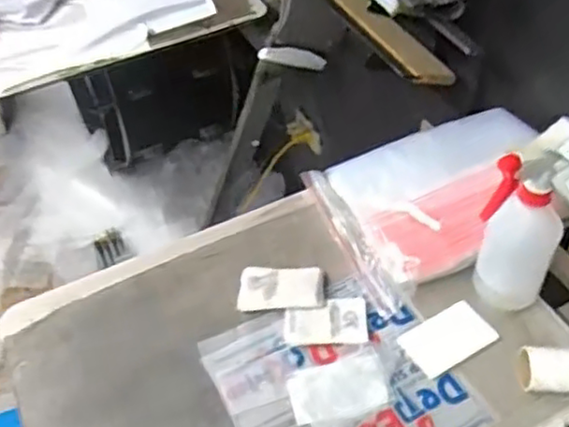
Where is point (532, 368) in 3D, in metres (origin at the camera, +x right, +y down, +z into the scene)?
(0.247, 0.154, 0.670)

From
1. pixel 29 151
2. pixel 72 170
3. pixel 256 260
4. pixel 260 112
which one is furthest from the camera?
pixel 29 151

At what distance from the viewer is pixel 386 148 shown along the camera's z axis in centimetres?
91.5

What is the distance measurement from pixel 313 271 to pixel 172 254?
183 millimetres

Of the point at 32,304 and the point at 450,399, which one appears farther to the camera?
the point at 32,304

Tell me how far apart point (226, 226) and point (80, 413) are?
29.2 cm

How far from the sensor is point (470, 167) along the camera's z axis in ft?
2.845

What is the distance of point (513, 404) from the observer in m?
0.675

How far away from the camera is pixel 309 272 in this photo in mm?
789

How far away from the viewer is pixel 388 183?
885 mm

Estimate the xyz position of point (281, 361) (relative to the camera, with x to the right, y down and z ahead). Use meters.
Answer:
(-0.004, 0.160, 0.723)

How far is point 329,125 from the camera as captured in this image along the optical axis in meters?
1.676

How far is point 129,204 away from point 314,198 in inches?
49.14

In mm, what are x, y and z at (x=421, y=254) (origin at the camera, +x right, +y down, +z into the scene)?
(157, 47, 770)

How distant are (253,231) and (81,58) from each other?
1.770 ft

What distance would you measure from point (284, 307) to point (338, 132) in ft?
3.234

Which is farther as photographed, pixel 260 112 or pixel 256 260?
pixel 260 112

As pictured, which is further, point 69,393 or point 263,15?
point 263,15

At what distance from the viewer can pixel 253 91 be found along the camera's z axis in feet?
4.336

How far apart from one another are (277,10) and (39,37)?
0.427m

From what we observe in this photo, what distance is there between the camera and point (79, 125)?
7.559ft

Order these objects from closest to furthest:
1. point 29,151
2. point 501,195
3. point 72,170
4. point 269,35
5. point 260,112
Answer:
1. point 501,195
2. point 269,35
3. point 260,112
4. point 72,170
5. point 29,151

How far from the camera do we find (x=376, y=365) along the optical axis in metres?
0.710
